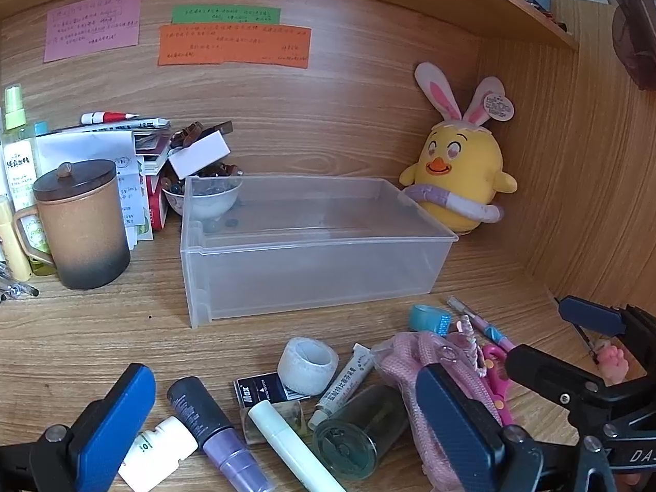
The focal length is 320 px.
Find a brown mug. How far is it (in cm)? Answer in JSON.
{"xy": [78, 198], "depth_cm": 22.6}
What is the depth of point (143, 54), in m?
0.317
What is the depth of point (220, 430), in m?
0.164
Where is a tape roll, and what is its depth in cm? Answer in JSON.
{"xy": [307, 365], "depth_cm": 19.8}
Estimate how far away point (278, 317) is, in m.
0.281
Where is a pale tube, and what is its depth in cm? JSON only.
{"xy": [281, 438], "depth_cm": 16.3}
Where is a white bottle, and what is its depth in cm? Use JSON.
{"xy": [156, 454], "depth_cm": 14.2}
